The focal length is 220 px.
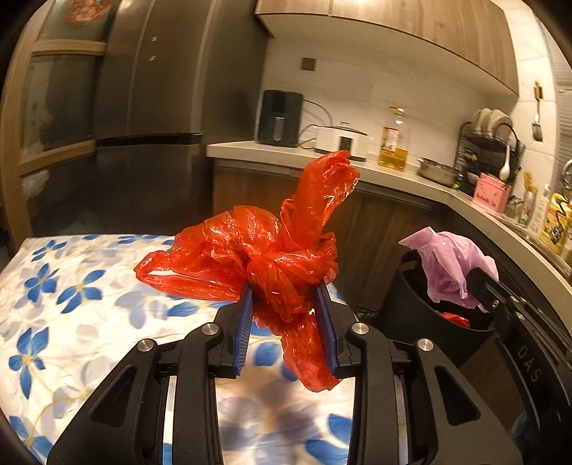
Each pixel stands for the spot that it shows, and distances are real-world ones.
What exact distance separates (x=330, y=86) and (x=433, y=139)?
719 mm

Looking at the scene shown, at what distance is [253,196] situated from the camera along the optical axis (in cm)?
87.3

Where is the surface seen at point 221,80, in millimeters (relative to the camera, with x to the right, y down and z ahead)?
(-261, -637, 731)

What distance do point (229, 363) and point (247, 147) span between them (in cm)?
83.8

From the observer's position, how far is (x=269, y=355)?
22.3cm

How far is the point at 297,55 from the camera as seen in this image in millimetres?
1026

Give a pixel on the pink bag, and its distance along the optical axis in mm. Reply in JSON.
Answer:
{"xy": [454, 265], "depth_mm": 122}

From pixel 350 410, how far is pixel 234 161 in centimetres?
85.1

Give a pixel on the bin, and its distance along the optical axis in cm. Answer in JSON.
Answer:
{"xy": [404, 304], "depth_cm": 26.5}

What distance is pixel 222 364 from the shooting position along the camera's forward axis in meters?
0.062

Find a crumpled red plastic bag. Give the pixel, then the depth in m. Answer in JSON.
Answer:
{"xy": [257, 250], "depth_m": 0.112}

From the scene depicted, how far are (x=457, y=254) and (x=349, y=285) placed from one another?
0.870 meters

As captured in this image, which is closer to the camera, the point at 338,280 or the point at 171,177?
the point at 171,177

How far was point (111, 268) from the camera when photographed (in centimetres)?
29.0

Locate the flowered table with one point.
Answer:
(72,304)

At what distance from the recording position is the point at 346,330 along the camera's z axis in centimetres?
7.6

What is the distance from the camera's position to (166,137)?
27.32 inches

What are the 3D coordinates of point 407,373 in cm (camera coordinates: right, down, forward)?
(4.6, 5.2, 6.1)

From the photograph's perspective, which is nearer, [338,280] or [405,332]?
[405,332]

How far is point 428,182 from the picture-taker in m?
0.821

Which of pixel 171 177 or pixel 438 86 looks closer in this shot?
pixel 171 177
